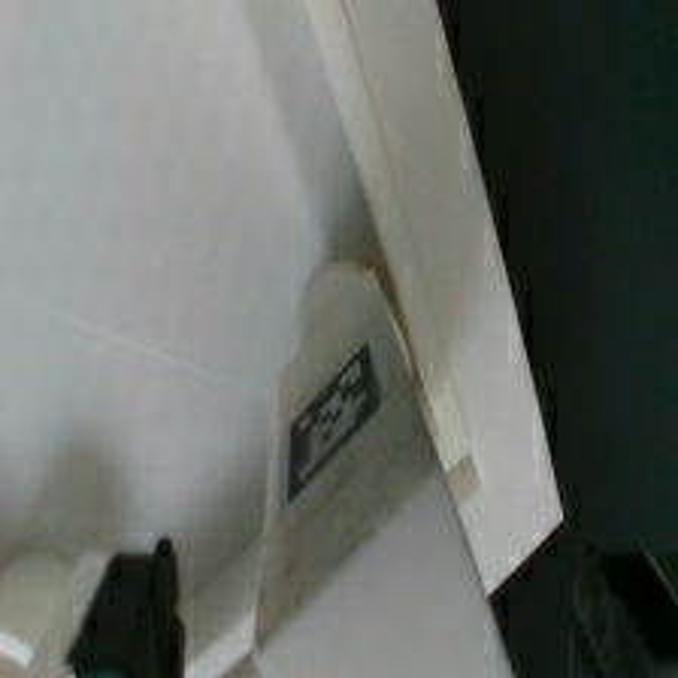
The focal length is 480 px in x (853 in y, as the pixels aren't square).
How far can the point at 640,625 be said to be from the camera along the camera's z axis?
71 millimetres

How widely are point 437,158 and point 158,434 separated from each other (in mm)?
99

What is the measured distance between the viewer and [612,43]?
5.96 inches

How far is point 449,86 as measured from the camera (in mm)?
121

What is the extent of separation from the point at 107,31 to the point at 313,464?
9.7 centimetres

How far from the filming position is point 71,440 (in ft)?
0.495

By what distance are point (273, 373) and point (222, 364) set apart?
0.016m

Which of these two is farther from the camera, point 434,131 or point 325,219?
point 325,219

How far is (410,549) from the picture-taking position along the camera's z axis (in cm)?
6.8

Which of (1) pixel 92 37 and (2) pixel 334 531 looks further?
(1) pixel 92 37

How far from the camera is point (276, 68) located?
0.140 meters

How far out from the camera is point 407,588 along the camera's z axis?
0.069m

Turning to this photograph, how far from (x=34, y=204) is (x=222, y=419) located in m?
0.064

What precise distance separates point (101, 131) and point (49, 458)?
6.1cm

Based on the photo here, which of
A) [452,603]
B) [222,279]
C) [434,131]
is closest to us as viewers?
[452,603]

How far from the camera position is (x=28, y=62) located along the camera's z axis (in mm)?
133

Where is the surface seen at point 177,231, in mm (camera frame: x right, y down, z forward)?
(-50, -17, 144)

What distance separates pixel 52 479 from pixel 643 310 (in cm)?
19.9

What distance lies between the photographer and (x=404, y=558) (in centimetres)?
6.8

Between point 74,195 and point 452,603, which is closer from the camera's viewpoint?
point 452,603

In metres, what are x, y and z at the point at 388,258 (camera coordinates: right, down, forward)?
(0.012, -0.011, 0.129)

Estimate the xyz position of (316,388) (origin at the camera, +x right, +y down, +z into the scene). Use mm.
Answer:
(-6, 7, 102)

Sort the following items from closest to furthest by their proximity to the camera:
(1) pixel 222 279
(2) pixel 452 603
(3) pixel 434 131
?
(2) pixel 452 603
(3) pixel 434 131
(1) pixel 222 279
